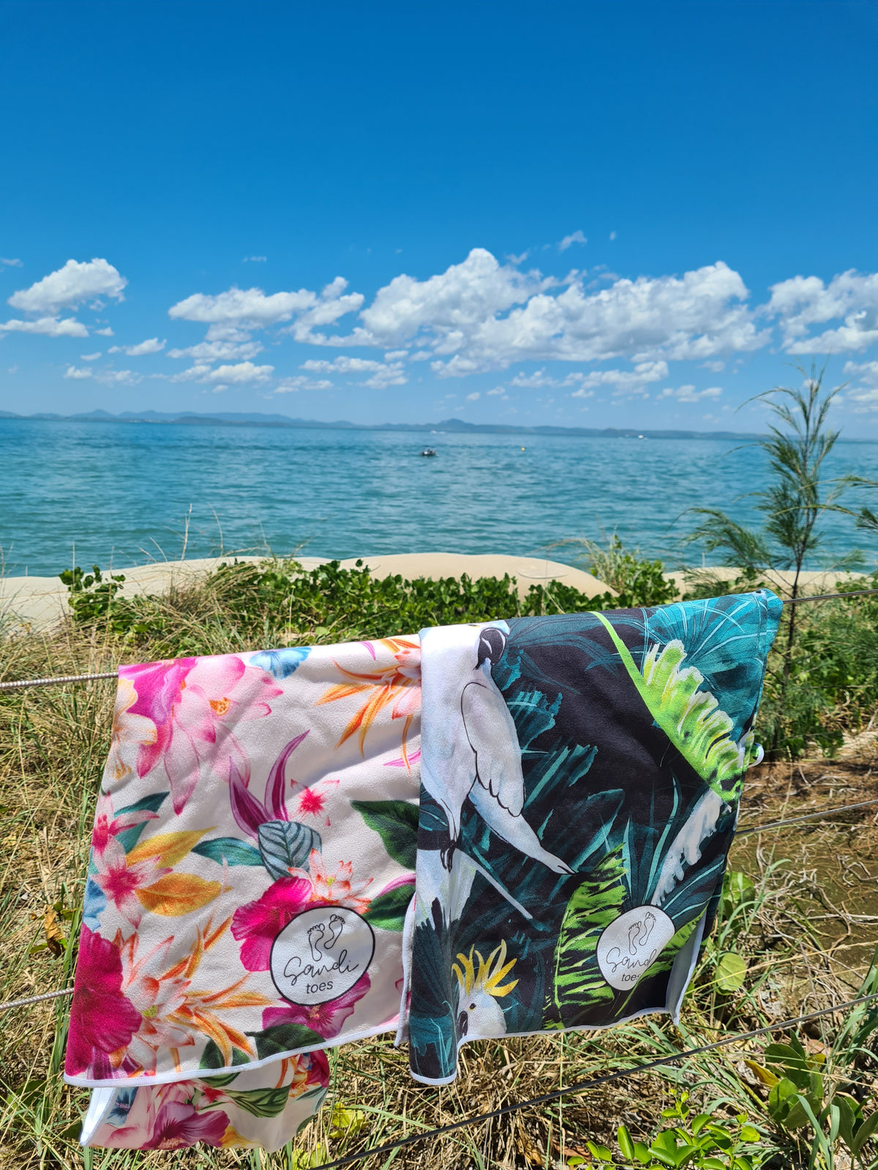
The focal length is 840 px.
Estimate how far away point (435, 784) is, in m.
1.284
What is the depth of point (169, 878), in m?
1.225
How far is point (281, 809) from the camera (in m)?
1.263
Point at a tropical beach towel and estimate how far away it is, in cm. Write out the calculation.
Position in the image: (249, 869)
Edges: (143, 1129), (329, 648)
Apparent span = √((329 - 143)² + (1129 - 648)²) = 516 px
Actual span ≈ 78.0 cm
Distance = focal length · actual span / apparent span = 840 · 78.0 / 516 = 127.0 cm
